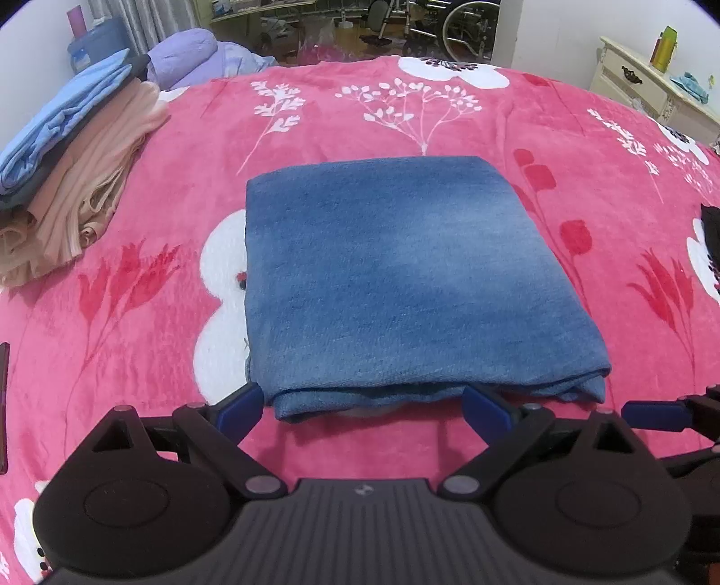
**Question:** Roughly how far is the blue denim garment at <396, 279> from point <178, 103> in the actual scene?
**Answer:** 54.6 cm

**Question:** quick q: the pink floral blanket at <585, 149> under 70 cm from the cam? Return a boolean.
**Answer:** true

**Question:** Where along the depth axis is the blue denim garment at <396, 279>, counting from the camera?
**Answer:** 19.4 cm

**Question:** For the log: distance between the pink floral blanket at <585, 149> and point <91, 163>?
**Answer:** 66.0 cm

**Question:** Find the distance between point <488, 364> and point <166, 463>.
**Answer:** 15.2 cm

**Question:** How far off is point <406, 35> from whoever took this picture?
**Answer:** 149.0 cm

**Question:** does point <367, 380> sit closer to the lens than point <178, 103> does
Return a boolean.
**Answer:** true

